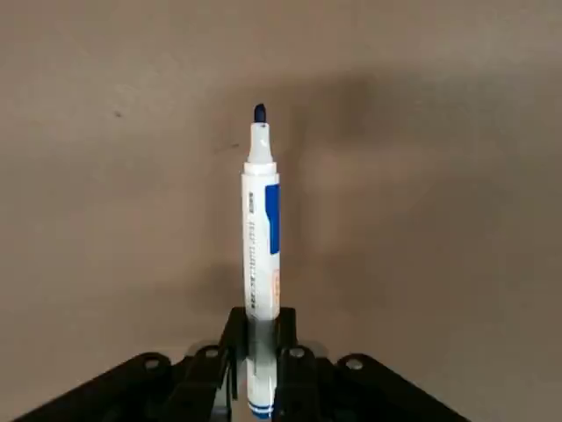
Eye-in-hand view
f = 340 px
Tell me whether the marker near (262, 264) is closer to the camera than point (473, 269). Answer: yes
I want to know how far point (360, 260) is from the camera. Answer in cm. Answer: 17.7 cm
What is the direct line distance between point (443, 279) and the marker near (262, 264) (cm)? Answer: 10.8 cm
